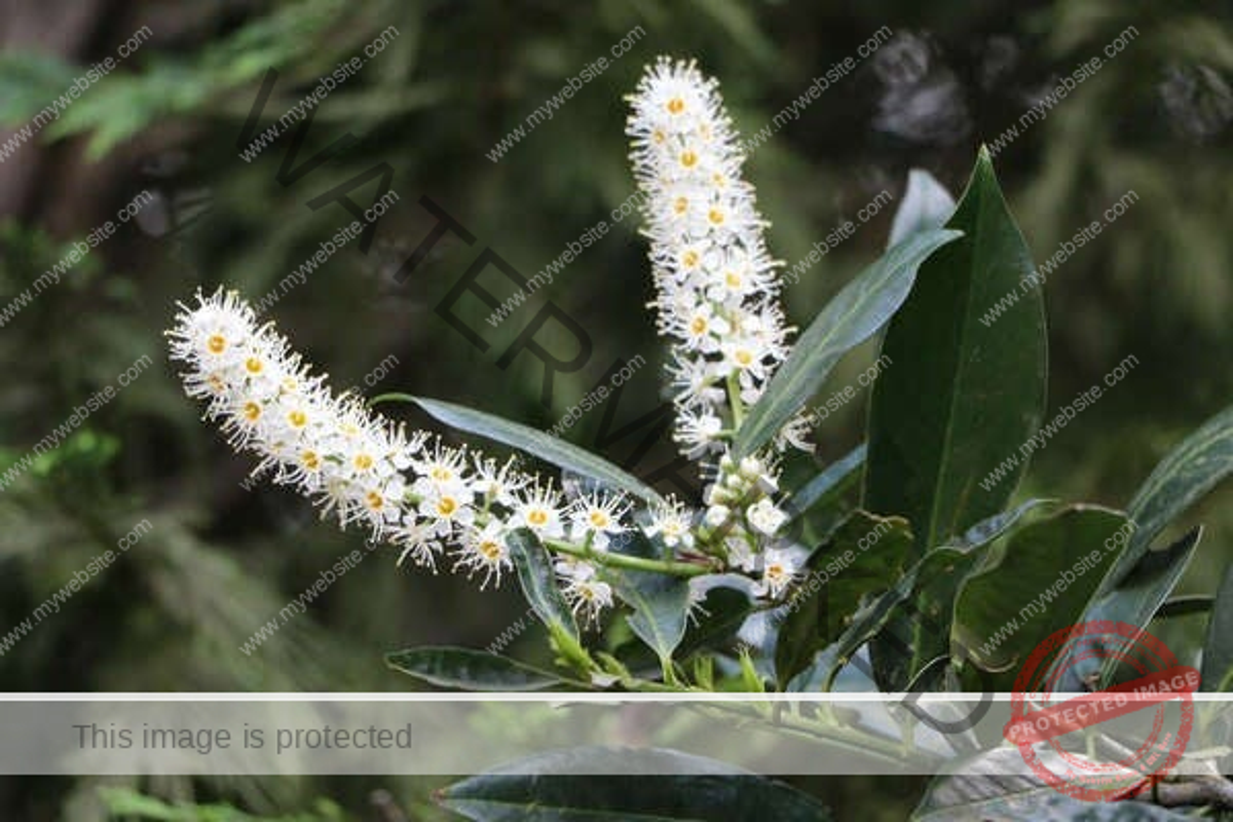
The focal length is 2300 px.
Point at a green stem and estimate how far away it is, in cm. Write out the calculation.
Location: (629, 562)
Opposite edges: (545, 545), (710, 572)
Span in the image = √((710 - 545)² + (572 - 545)²) = 167 px
Real span ≈ 3.7 cm
Depth = focal length · real span / span in the image = 2300 · 3.7 / 167 = 51.0 cm
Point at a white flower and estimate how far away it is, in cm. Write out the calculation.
Location: (705, 247)
Opposite edges: (673, 62), (710, 449)
Span in the image = √((710 - 673)² + (449 - 62)²) = 389 px
Real span ≈ 9.4 cm
Depth = focal length · real span / span in the image = 2300 · 9.4 / 389 = 55.6 cm
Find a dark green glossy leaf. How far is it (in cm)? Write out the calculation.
Location: (958, 375)
Opposite edges: (921, 551), (987, 157)
Span in the image = √((987 - 921)² + (551 - 157)²) = 399 px
Real span ≈ 9.2 cm
Depth = focal length · real span / span in the image = 2300 · 9.2 / 399 = 53.0 cm
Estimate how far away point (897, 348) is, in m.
0.531
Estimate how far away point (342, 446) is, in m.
0.520
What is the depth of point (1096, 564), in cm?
46.9
